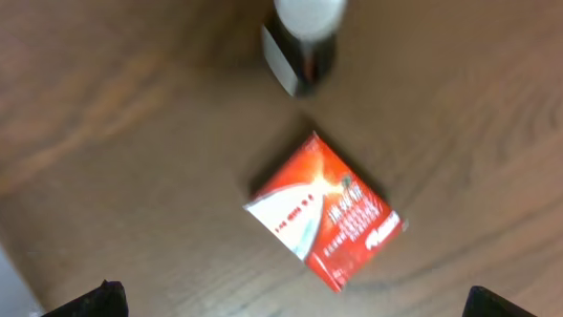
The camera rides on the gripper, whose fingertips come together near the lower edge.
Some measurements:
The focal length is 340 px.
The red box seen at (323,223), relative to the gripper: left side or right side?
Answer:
Right.
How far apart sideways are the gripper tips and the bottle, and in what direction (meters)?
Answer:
0.003m right.
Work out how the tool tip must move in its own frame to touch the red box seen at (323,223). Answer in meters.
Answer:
0.018m right, 0.045m down, 0.125m forward.
